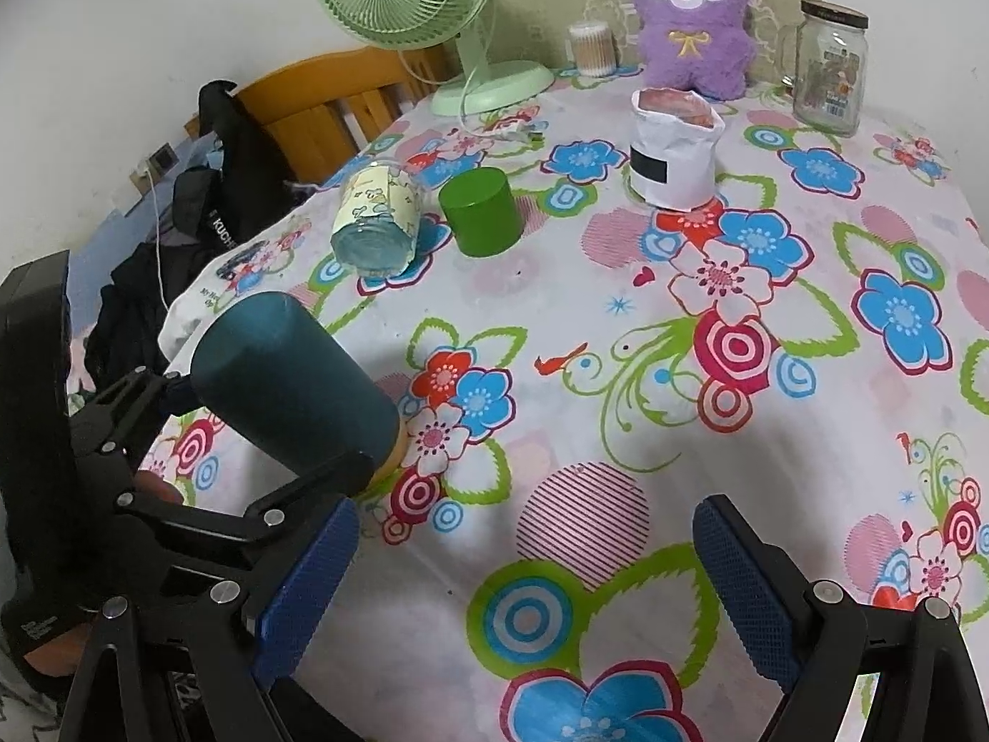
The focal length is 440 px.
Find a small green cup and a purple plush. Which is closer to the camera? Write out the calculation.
Small green cup: at (479, 206), depth ≈ 27.1 cm
Purple plush: at (681, 22), depth ≈ 33.7 cm
Depths: 27.1 < 33.7
Closer to the camera: small green cup
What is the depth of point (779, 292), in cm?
23.1
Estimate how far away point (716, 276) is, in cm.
24.4
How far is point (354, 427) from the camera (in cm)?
18.9
